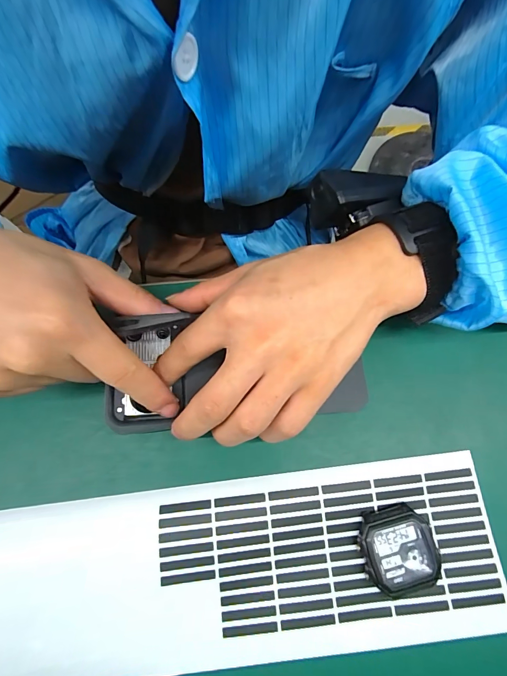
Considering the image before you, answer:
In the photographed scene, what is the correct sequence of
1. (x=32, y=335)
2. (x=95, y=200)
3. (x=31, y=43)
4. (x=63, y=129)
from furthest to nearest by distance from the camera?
(x=95, y=200), (x=63, y=129), (x=31, y=43), (x=32, y=335)

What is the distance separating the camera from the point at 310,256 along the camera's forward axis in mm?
190

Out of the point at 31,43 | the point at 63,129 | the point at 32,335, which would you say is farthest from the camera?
the point at 63,129

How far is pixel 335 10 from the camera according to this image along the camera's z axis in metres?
0.17

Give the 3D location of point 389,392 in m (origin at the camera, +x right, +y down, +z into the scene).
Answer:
(0.090, 0.036, 0.221)

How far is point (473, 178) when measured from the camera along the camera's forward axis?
0.634 feet

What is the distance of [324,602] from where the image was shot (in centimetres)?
18.3

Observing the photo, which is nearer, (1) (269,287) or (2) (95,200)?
(1) (269,287)

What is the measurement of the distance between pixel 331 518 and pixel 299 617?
5.4cm

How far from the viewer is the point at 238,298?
0.17m

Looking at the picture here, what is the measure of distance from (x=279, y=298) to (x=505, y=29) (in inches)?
7.22

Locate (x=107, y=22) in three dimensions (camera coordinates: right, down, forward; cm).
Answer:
(-6.9, -14.9, 17.1)

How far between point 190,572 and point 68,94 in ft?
0.89

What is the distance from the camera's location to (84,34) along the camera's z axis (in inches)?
6.95

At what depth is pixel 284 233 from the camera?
0.40m

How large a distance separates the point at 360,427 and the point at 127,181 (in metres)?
0.28

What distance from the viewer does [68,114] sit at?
0.20 metres

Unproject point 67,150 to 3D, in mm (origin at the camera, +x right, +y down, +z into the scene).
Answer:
(-118, -119, 225)

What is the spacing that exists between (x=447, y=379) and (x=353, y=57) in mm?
211

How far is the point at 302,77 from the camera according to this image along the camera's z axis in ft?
0.63

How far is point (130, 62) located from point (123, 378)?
161 mm

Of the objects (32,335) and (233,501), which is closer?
(32,335)

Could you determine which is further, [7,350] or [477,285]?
[477,285]
